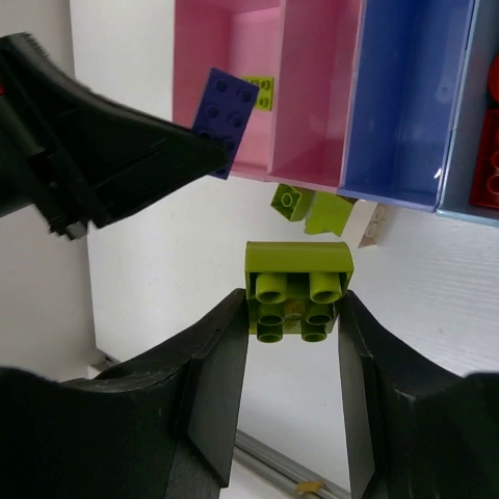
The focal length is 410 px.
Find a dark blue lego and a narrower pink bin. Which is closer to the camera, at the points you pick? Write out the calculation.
Dark blue lego: pixel (228, 103), depth ≈ 24.7 cm
Narrower pink bin: pixel (298, 42), depth ≈ 32.9 cm
Compare the depths: 24.7 < 32.9
Closer: dark blue lego
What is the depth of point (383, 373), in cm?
7.4
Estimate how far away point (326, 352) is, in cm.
41.6
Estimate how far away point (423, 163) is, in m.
0.326
